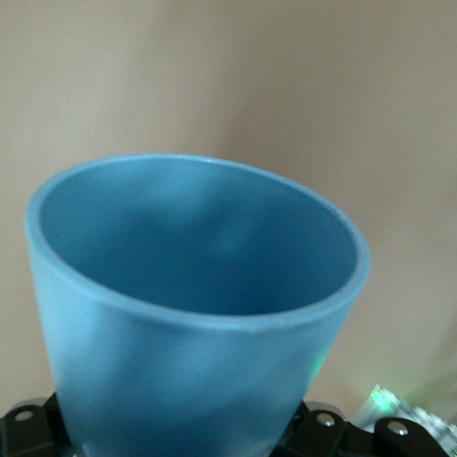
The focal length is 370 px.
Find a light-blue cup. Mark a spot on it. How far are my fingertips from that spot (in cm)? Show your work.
Where the fingertips would meet: at (180, 372), depth ≈ 16.4 cm
Light-blue cup: at (199, 281), depth ≈ 14.7 cm
Forward = object depth - fingertip depth = 14.7 - 16.4 = -1.7 cm
Right of the fingertips ≈ 0.9 cm
Down from the fingertips ≈ -4.3 cm
Distance = √(forward² + right² + down²) = √((-1.7)² + 0.9² + (-4.3)²) = 4.7 cm
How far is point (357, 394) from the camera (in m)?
0.567
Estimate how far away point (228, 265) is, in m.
0.142
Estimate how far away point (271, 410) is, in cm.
9.0
